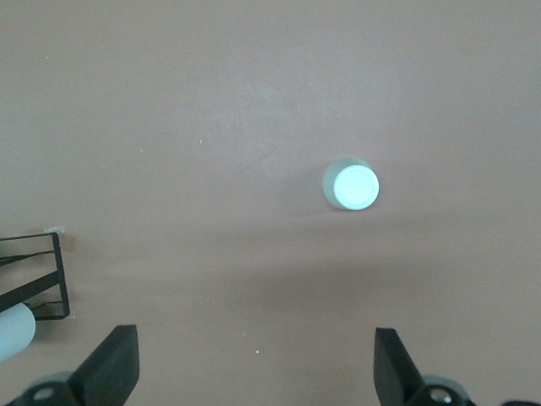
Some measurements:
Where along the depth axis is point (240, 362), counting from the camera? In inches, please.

24.4 in

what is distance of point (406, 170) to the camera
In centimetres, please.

57.0 cm

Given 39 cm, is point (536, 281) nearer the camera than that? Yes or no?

no

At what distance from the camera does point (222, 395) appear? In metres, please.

0.627 m

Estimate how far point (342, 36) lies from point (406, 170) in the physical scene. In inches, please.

8.3 in

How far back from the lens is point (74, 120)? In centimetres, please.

59.4 cm

